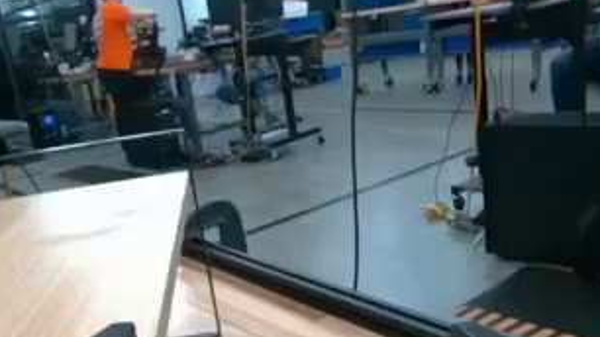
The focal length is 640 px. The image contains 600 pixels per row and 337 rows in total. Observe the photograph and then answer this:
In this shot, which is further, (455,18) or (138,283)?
(455,18)

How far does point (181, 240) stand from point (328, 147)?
12.602ft

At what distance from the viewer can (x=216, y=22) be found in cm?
360.4

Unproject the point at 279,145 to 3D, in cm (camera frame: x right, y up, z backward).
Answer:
(-14.5, 13.8, -419.7)

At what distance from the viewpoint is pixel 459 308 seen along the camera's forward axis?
222.4 cm

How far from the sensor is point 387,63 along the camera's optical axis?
194.94 inches

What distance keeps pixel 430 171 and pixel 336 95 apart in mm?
1207

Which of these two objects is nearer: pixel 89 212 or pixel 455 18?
pixel 89 212

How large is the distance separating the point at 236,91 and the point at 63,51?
3.486 ft

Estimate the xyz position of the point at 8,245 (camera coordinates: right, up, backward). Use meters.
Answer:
(-0.174, -0.046, -0.363)

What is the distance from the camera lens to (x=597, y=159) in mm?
2385

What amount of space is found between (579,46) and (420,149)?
1175 mm

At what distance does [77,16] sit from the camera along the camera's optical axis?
3.856 m

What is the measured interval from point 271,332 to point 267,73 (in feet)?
11.981

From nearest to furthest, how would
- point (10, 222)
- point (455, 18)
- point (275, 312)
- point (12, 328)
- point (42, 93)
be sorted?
point (12, 328), point (10, 222), point (275, 312), point (455, 18), point (42, 93)

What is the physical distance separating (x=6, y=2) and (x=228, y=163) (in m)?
1.619

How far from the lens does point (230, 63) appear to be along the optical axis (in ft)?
12.002

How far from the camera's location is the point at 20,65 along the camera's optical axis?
3.713 m

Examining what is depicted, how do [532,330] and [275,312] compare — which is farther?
[532,330]

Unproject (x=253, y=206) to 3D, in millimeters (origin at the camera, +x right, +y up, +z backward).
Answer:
(-250, -206, -3360)

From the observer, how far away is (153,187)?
1.522 feet

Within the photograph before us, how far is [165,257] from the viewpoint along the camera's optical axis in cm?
31.4

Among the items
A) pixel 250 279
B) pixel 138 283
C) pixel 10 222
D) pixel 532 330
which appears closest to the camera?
pixel 138 283
